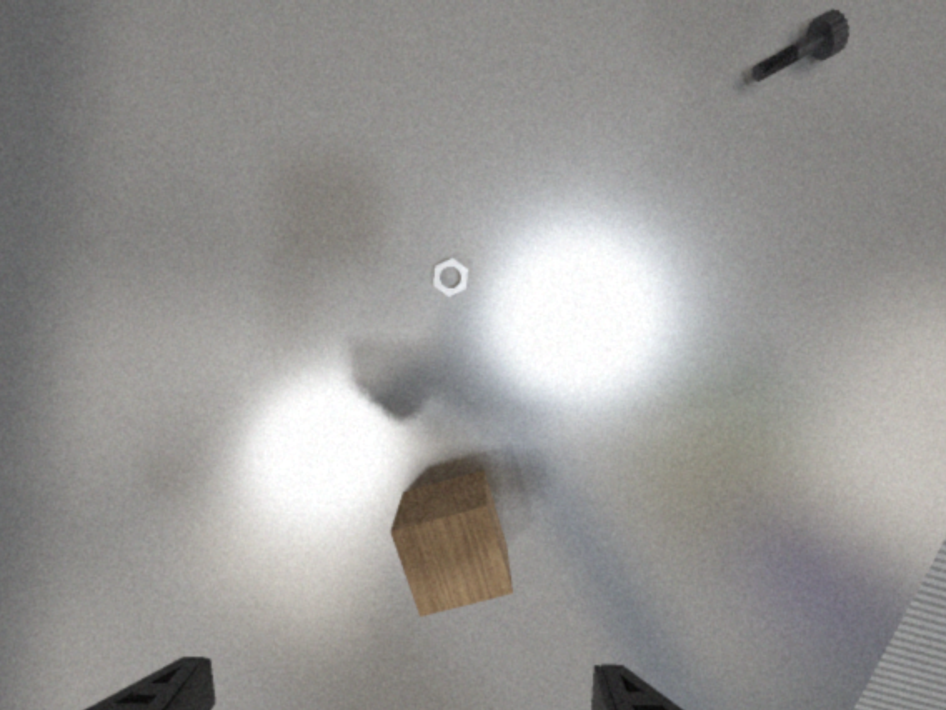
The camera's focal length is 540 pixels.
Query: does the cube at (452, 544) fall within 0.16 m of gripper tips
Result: yes
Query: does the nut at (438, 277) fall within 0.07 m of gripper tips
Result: no
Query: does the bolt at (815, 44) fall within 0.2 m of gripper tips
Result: no
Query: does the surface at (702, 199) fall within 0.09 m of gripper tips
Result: no
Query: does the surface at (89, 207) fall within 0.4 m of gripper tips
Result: yes
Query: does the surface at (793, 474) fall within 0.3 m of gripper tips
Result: yes
